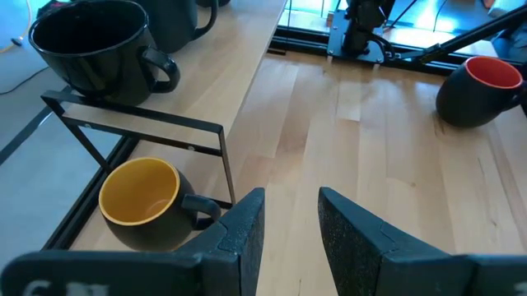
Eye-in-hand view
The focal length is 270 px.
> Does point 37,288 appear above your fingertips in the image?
No.
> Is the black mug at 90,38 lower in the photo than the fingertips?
No.
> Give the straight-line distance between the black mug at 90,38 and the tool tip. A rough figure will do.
The distance from the fingertips to the black mug at 90,38 is 31cm.
